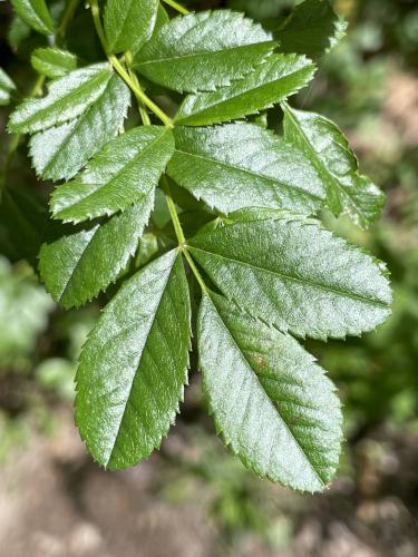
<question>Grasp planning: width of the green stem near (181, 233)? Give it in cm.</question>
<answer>about 0.1 centimetres</answer>
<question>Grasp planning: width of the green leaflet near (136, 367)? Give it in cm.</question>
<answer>about 1.5 centimetres</answer>
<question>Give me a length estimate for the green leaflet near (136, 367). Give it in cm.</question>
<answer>about 3.0 centimetres</answer>
